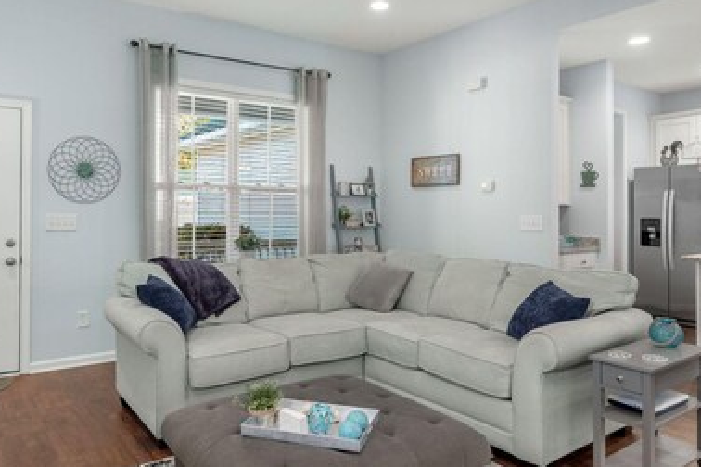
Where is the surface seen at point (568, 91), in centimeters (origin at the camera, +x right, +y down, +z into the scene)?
(227, -148, 577)

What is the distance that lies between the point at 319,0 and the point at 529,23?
174 cm

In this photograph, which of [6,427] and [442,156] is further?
[442,156]

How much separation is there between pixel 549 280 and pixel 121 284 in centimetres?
276

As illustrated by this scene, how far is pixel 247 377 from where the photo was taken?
321 cm

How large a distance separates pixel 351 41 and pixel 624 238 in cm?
378

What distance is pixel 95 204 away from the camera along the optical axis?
453 cm

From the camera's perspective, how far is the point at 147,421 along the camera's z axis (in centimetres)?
316

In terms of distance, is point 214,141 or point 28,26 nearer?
point 28,26

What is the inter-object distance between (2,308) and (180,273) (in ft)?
5.23

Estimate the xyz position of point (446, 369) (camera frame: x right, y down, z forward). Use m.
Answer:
(0.52, 0.73, 3.07)

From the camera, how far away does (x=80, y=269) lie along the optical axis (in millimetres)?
4483

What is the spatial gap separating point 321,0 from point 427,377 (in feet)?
10.1

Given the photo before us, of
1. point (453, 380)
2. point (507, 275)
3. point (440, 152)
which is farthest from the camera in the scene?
point (440, 152)

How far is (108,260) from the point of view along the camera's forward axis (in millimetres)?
4595

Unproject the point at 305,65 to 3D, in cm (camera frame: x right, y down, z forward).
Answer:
(-45, -169, 559)

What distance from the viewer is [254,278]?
4.05 m

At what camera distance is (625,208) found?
21.0 ft

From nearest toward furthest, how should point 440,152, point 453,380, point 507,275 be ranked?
point 453,380, point 507,275, point 440,152

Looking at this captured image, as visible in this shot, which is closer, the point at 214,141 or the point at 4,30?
the point at 4,30

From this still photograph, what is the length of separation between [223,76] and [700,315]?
4415mm

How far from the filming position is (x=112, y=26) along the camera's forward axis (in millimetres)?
4534

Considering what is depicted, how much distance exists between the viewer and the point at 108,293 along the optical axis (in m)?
4.60
